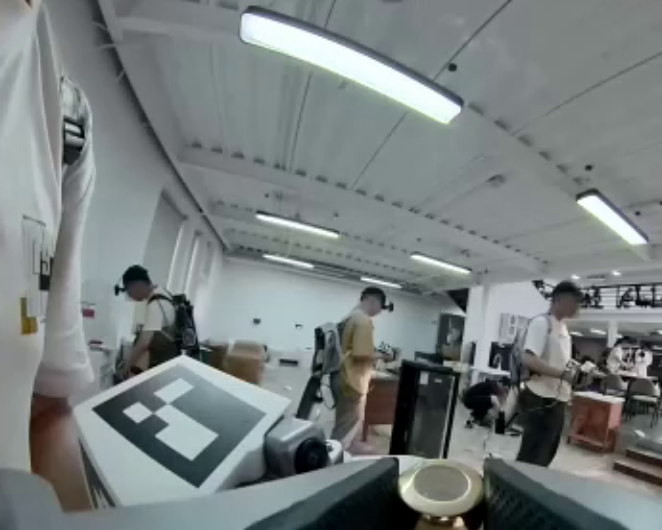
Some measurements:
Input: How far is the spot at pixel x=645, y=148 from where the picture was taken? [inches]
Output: 50.4 inches
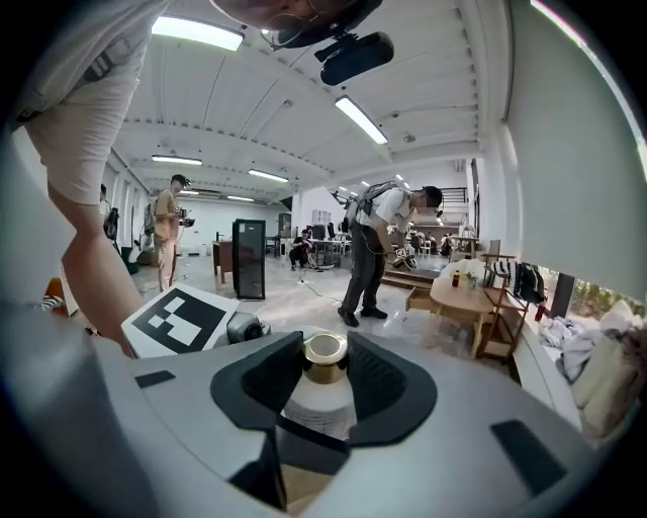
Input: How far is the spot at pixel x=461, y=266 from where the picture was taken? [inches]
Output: 85.2 inches
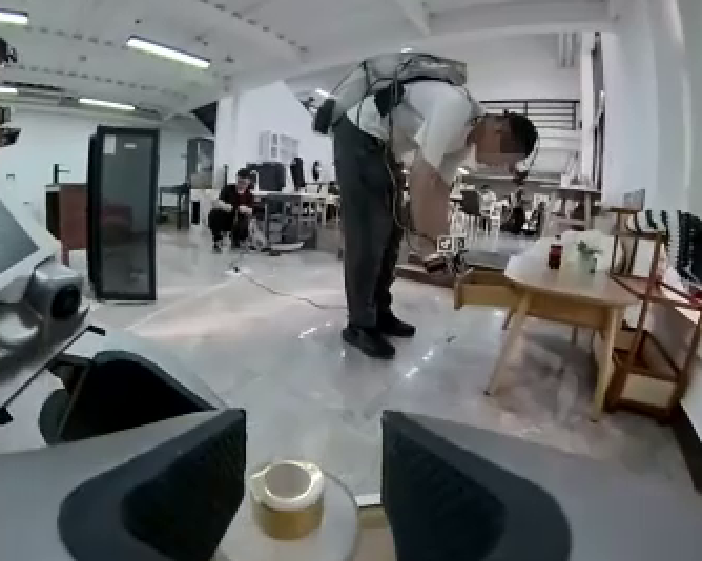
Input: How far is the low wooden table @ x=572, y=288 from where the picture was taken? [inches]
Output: 41.2 inches
